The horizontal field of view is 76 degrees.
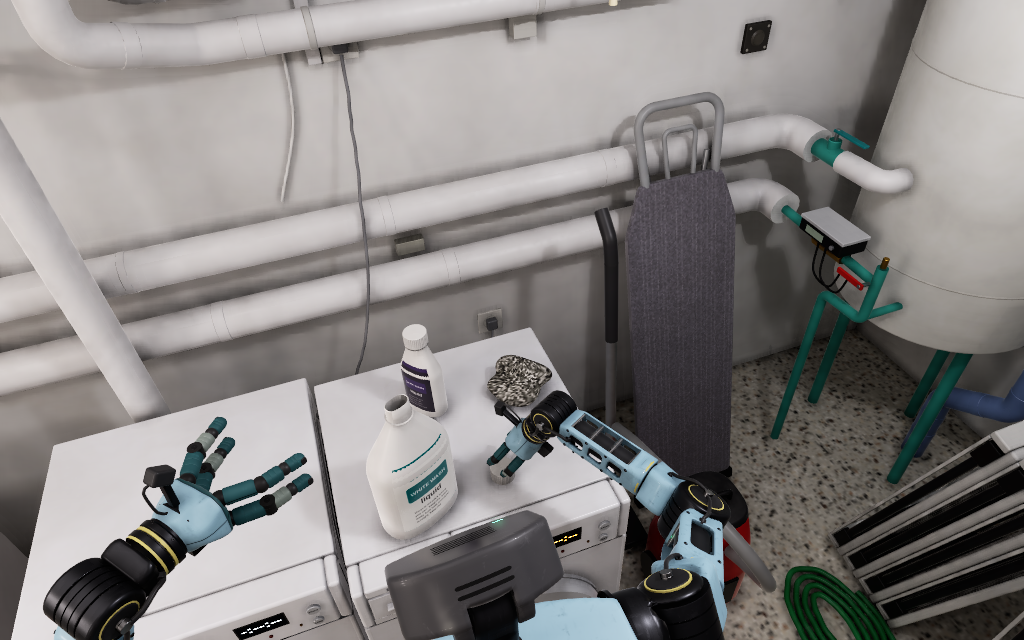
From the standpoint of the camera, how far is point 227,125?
151.7cm

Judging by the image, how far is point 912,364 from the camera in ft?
8.89

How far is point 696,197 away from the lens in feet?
6.15

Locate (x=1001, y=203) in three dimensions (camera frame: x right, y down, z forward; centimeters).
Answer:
(116.8, -27.8, 156.8)

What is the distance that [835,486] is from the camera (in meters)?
2.35

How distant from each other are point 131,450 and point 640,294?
139.3 cm

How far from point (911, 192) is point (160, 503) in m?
1.82

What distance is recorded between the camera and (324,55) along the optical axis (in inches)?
58.53

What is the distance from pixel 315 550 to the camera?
52.67 inches

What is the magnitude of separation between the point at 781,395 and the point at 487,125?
5.623 ft

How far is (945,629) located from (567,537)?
4.563 ft

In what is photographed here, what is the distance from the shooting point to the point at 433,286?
6.029 feet

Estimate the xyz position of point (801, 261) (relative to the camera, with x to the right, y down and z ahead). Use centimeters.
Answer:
(112.1, -22.6, 254.2)

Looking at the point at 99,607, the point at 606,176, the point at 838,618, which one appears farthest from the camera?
the point at 838,618

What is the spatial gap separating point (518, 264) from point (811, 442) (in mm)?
1423

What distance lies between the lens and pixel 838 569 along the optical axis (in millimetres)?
2120

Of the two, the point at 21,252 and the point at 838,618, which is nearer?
the point at 21,252

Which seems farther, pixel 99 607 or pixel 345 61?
pixel 345 61

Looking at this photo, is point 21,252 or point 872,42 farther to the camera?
point 872,42

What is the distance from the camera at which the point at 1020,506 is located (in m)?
1.46

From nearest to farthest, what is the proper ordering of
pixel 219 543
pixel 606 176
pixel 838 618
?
pixel 219 543, pixel 606 176, pixel 838 618

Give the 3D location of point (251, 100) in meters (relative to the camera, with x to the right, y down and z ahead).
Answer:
(-0.595, -0.502, 1.501)

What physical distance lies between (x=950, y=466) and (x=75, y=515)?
2.73 meters
